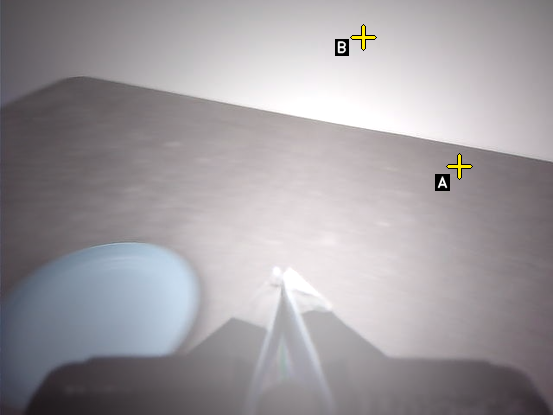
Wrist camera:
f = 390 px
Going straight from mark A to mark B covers 28 cm.
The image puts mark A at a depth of 68 cm.
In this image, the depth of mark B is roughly 69 cm.
